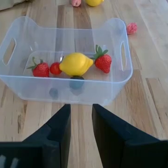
[request] Checking: how far is the lemon at [75, 64] from my camera right now in millimetres? Format: JSON
[reply] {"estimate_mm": 269}
[request] Determine the physical width of the lemon at [75, 64]. [millimetres] Format: JSON
[reply] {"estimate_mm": 49}
